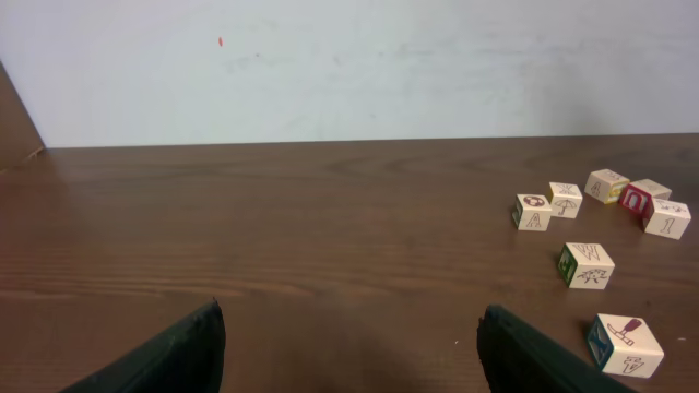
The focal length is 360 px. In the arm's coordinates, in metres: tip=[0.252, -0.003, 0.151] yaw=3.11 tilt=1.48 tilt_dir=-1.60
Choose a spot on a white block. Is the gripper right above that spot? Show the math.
White block: at (626, 344)
Going straight down, the gripper lands: below the picture
Gap right in the picture ≈ 0.183 m
Gap up in the picture ≈ 0.089 m
Picture right, in the arm's axes = (cos(yaw), sin(yaw)) = (cos(3.11), sin(3.11)) = (-1.000, 0.032)
Picture up, in the arm's axes = (-sin(yaw), cos(yaw)) = (-0.032, -1.000)
Move = gap right · picture right + gap up · picture up = 0.183 · (-1.000, 0.032) + 0.089 · (-0.032, -1.000) = (-0.186, -0.083) m
Target = tip + move = (0.252, -0.003) + (-0.186, -0.083) = (0.066, -0.086) m
Length of the move = √((-0.186)² + (-0.083)²) = 0.204 m
Lined up (within 0.02 m)? 0.204 ≥ 0.02, so no
